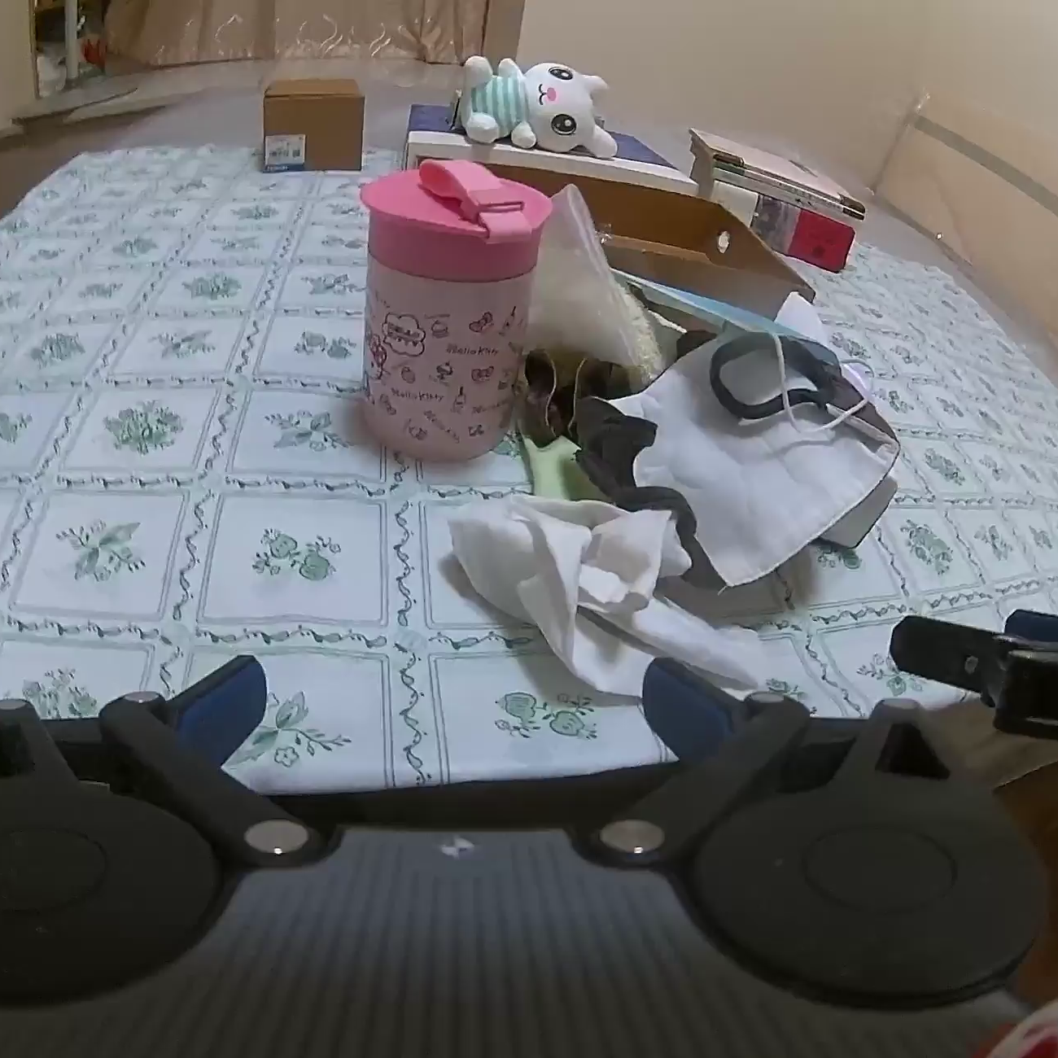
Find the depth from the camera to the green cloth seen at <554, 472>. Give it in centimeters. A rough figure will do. I'd say 31 centimeters.
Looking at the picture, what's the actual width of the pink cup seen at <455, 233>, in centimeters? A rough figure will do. 8 centimeters, roughly.
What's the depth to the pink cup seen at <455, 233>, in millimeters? 231 millimeters, roughly.
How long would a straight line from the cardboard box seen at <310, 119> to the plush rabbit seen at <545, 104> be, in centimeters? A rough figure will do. I'd say 27 centimeters.
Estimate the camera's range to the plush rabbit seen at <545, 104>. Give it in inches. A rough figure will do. 22 inches, roughly.
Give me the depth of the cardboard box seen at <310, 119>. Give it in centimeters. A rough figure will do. I'd say 59 centimeters.
